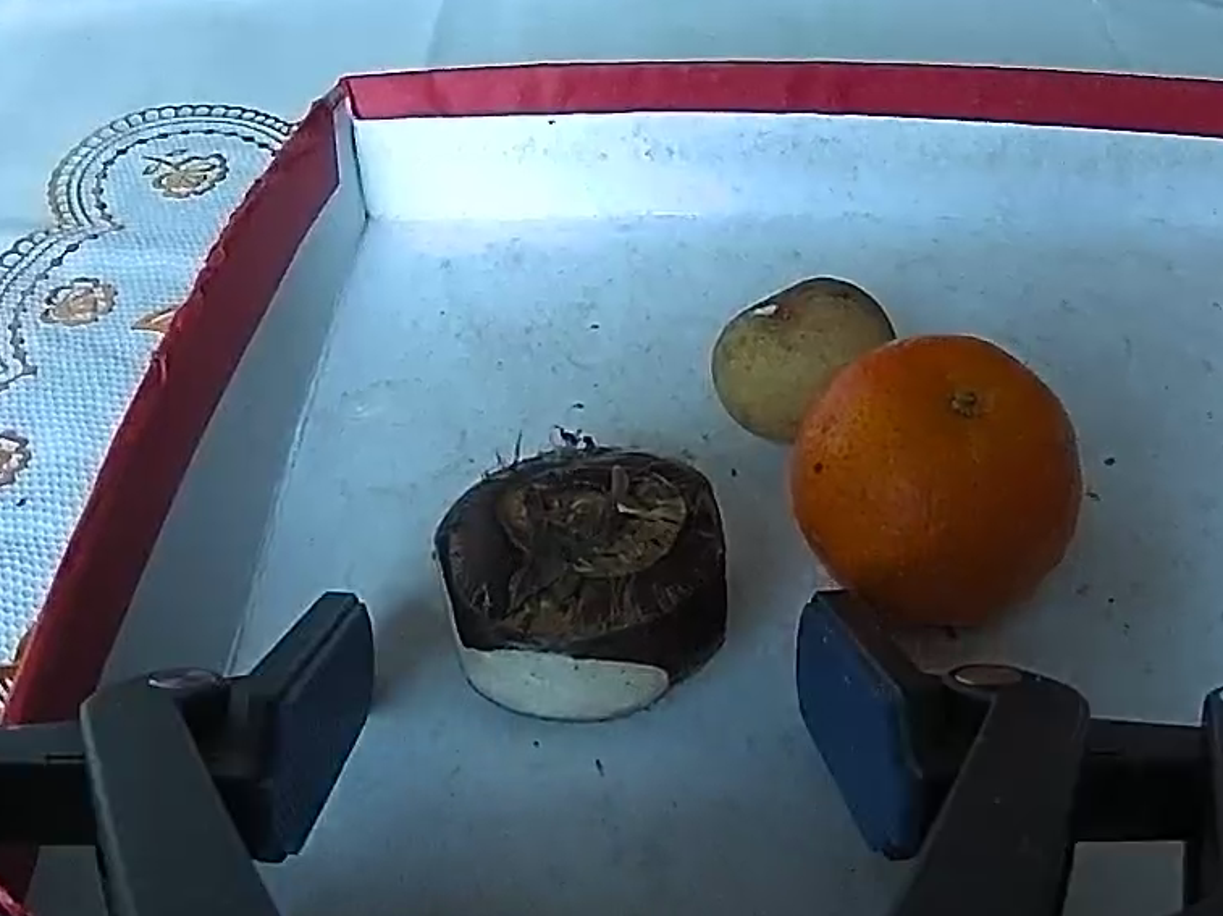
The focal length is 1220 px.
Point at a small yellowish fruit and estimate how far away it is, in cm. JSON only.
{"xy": [798, 357], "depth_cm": 19.1}
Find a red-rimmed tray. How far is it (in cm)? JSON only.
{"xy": [924, 96], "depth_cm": 24.6}
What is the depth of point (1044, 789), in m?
0.081
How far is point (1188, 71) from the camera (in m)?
0.322
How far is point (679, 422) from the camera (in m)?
0.211
